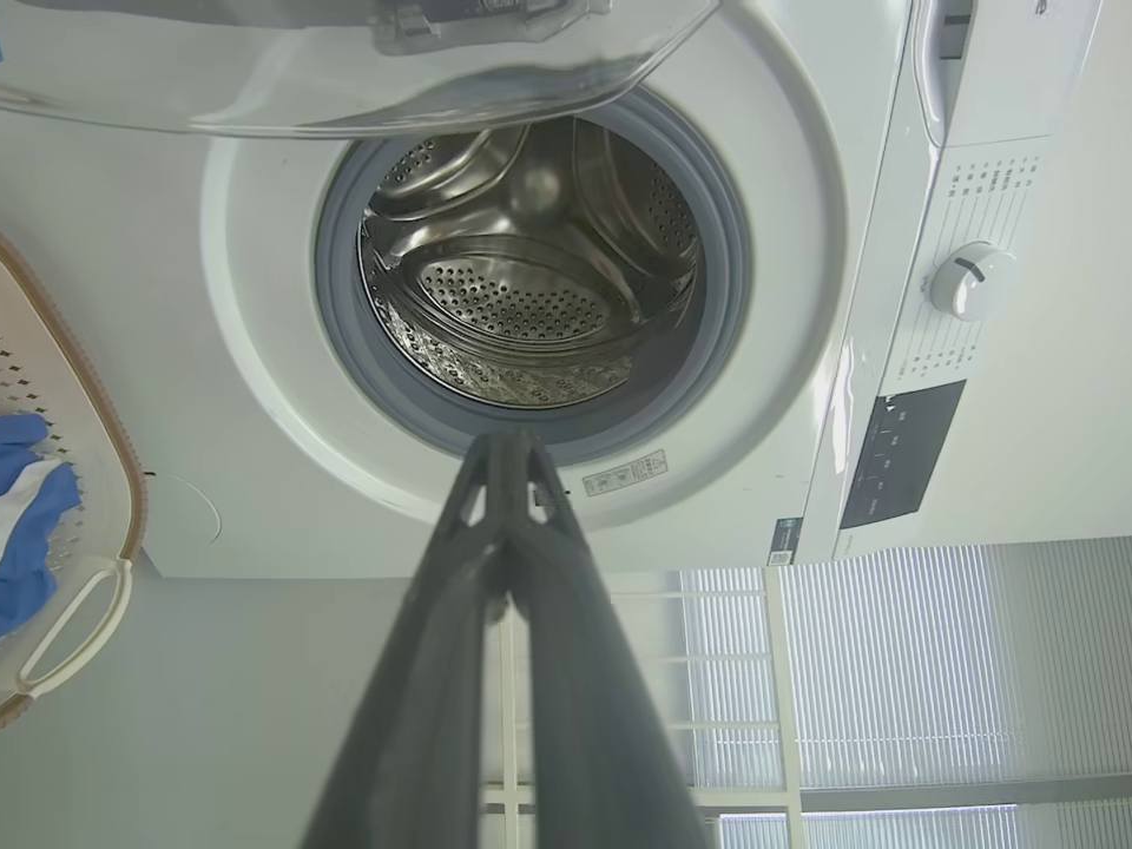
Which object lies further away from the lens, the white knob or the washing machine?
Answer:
The washing machine.
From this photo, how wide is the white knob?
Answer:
0.059 m.
